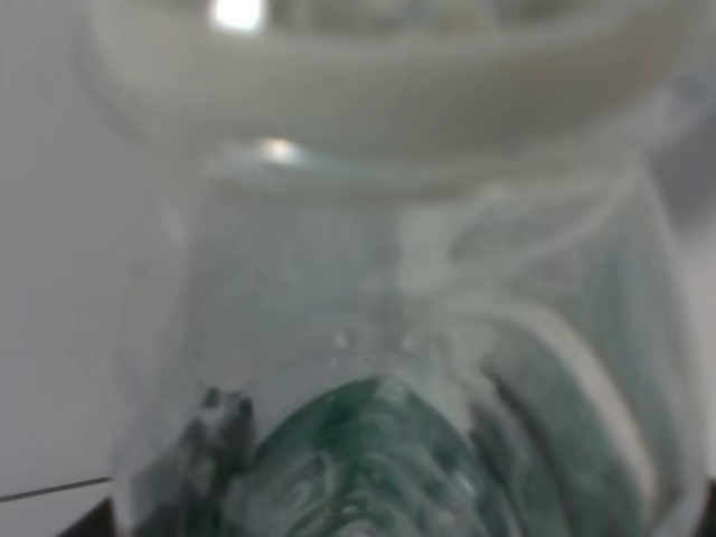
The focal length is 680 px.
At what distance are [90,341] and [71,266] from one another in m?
0.025

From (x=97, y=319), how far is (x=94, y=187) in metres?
0.041

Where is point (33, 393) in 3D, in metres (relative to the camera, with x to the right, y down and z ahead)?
(-0.101, 0.040, 0.214)

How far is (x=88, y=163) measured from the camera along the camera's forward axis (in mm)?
192

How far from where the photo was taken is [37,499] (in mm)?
227

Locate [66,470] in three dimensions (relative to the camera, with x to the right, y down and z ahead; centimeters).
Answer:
(-9.6, 6.8, 22.7)

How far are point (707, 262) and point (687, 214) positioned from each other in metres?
0.016

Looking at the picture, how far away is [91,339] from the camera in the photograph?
0.688ft

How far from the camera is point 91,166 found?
0.192m

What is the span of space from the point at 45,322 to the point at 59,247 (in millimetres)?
25

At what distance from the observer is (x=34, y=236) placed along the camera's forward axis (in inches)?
7.70

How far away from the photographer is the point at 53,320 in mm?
206

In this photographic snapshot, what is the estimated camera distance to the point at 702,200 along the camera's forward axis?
206 millimetres

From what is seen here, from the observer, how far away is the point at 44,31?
6.90 inches

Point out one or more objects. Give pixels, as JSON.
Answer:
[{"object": "bottle", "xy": [379, 446]}]
